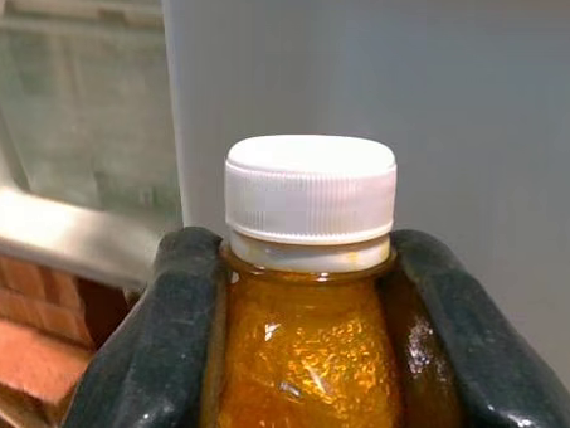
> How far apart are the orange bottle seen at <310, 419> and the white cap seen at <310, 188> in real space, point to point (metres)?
roughly 0.034 m
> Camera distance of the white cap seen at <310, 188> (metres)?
roughly 0.071 m
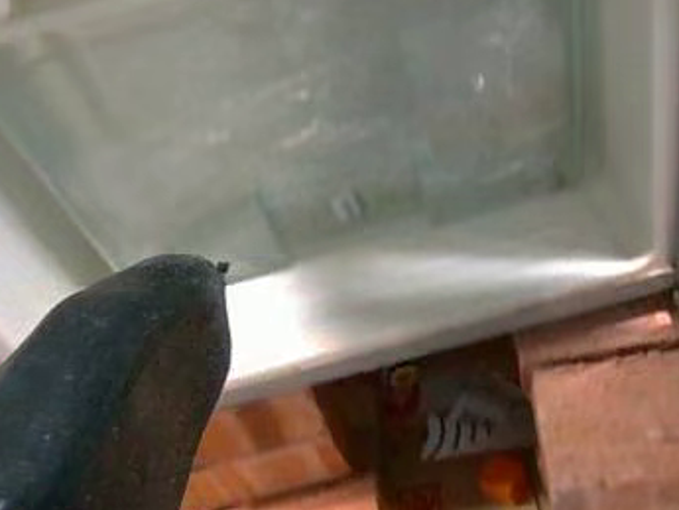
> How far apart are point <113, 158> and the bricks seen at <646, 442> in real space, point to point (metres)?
roughly 0.377 m
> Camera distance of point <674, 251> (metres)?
roughly 0.486 m
